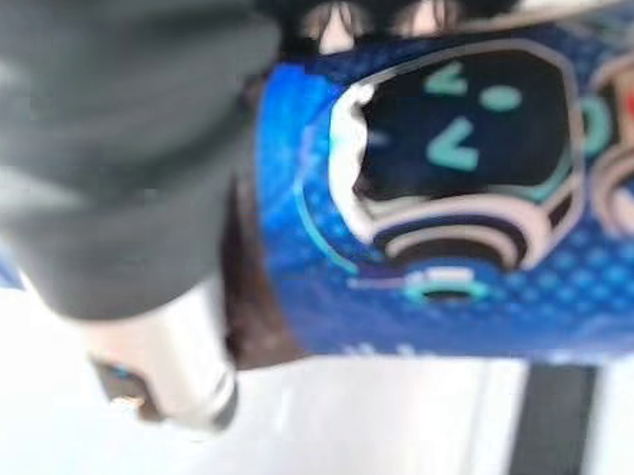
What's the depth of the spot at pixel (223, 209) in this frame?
6.6cm.
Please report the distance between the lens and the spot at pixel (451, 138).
6.4cm.
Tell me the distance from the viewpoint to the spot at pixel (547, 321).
6.6cm.
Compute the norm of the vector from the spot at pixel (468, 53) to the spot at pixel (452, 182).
1.9cm.
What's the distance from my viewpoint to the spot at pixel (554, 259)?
6.3cm.
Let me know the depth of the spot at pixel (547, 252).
6.3cm.
